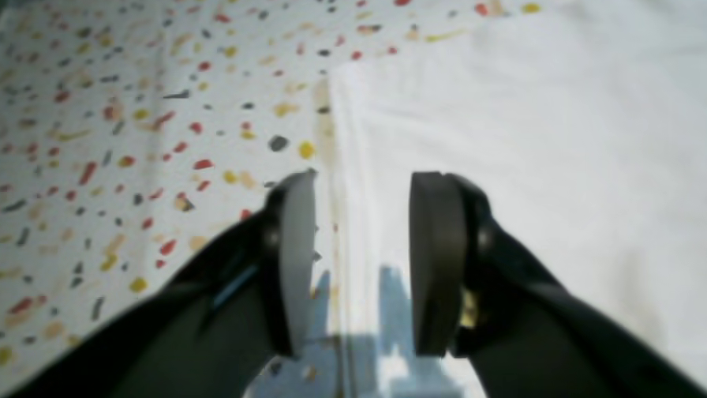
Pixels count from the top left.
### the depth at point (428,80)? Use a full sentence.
Point (428,80) appears at a camera distance of 11.1 inches.

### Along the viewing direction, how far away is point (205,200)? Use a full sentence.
The depth of point (205,200) is 11.2 inches.

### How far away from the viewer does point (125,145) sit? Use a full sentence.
Along the camera's viewing axis, point (125,145) is 13.0 inches out.

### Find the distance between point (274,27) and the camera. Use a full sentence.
Relative to the camera, point (274,27) sits at a depth of 13.9 inches.

